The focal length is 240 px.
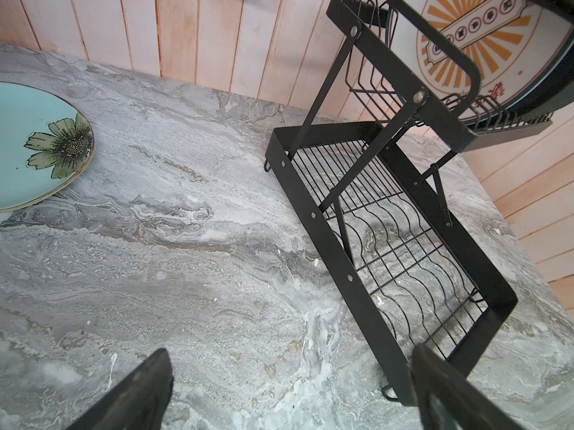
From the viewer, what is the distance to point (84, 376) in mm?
227

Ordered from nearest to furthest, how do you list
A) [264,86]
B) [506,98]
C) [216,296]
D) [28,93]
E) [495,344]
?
[506,98], [216,296], [28,93], [495,344], [264,86]

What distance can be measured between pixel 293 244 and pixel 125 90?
383 mm

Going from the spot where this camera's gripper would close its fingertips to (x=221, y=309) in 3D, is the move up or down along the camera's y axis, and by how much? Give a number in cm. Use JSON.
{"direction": "down", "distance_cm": 5.6}

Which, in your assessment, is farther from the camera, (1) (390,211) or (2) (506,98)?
(1) (390,211)

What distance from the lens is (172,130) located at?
0.416m

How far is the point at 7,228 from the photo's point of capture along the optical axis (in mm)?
268

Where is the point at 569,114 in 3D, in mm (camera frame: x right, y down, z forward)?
(712, -236, 603)

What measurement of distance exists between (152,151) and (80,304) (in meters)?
0.220

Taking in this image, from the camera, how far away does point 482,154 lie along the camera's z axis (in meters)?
0.779

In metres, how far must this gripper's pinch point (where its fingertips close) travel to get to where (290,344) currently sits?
0.231

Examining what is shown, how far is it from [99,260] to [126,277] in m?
0.035

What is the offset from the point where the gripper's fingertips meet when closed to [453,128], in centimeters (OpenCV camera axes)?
(13.0, -11.7, 9.6)

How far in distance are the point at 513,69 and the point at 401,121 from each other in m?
0.107

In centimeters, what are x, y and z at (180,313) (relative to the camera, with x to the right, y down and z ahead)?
(-12.3, 10.7, 27.9)

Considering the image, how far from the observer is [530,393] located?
388 mm

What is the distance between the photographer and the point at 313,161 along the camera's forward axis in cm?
50.1

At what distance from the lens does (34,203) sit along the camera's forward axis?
0.889 feet

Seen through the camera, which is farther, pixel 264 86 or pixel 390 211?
pixel 264 86

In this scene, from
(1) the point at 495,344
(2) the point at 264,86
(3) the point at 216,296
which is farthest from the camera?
(2) the point at 264,86

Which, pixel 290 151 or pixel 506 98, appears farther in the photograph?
pixel 290 151

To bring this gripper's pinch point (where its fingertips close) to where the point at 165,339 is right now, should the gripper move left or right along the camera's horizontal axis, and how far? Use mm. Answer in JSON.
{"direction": "left", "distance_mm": 133}

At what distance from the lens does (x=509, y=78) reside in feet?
0.716

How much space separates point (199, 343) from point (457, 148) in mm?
308

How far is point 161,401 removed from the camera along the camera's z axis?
0.084 meters

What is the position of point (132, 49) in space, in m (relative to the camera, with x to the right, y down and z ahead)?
(-0.286, -0.287, 0.460)

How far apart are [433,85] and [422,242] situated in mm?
343
